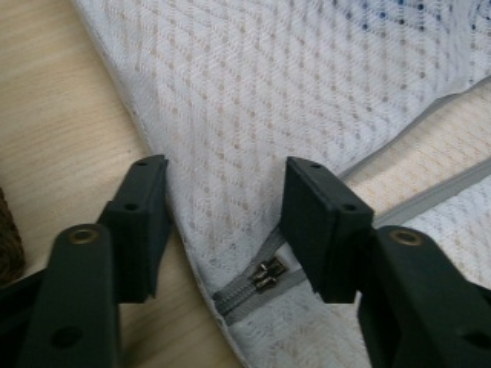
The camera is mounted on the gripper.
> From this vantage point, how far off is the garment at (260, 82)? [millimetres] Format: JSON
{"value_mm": 118}
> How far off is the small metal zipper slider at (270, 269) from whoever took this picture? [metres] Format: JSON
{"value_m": 0.094}
